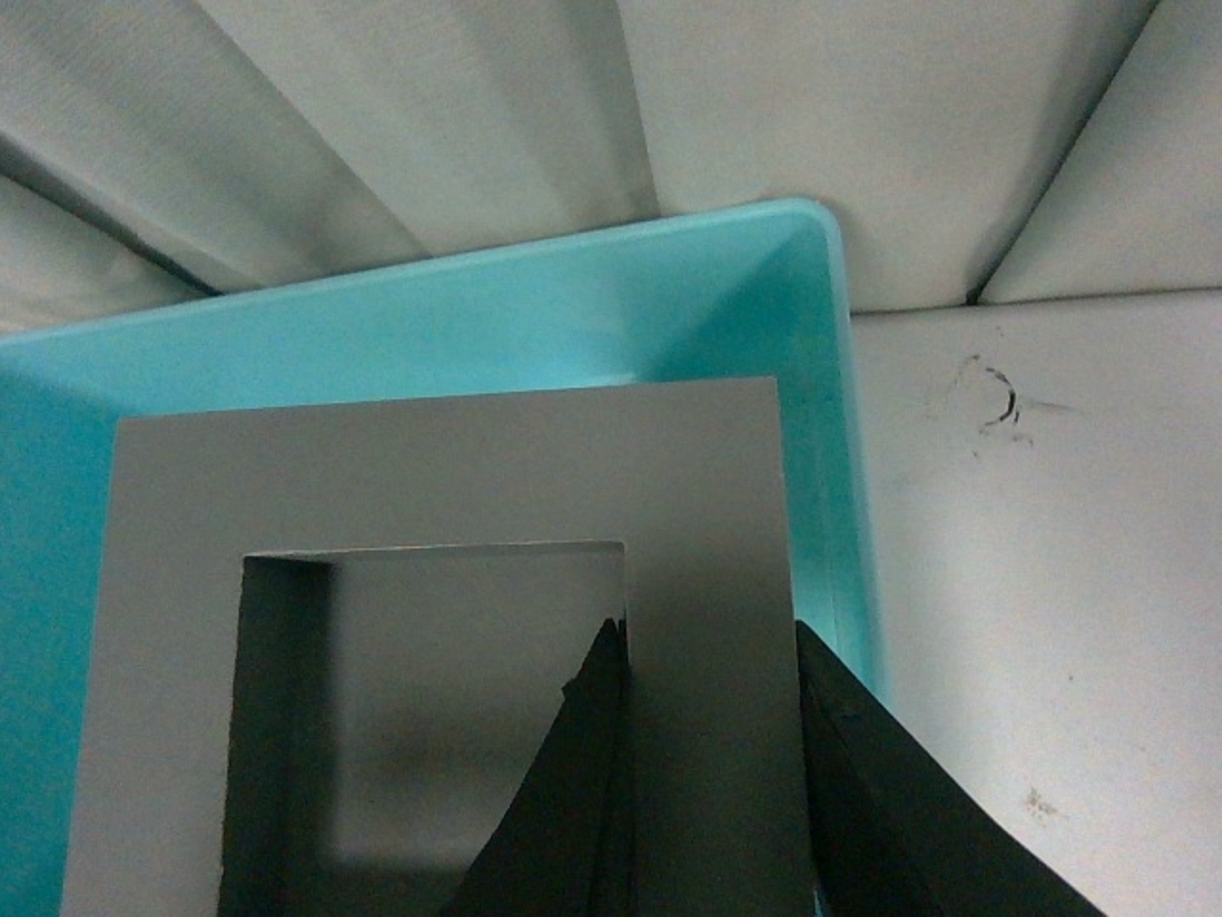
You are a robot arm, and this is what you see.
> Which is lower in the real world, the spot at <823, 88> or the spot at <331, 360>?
the spot at <331, 360>
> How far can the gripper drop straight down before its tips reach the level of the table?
~19.5 cm
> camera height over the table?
~29.7 cm
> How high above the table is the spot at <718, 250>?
~9.1 cm
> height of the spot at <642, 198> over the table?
~9.8 cm
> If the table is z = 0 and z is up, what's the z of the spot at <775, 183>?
~10.6 cm
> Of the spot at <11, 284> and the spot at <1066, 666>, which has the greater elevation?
the spot at <11, 284>
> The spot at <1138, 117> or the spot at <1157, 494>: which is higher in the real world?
the spot at <1138, 117>
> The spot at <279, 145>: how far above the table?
~14.0 cm
